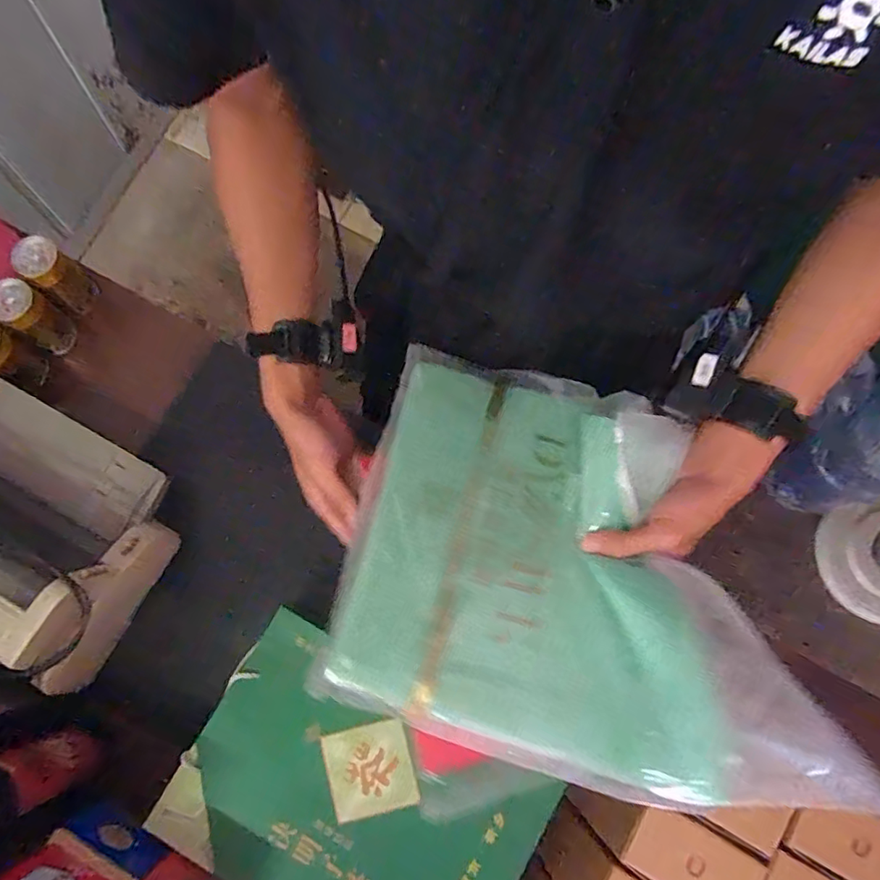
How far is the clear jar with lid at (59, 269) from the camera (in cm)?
72.9
